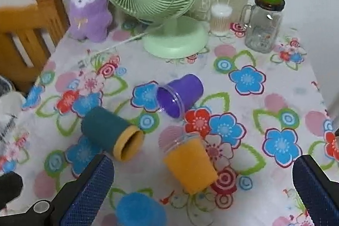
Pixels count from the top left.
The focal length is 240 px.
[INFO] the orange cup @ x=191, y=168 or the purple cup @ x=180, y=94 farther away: the purple cup
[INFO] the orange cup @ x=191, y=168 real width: 6.2 cm
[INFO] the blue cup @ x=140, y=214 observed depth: 26.6 cm
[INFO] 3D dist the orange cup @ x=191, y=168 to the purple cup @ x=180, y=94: 13.6 cm
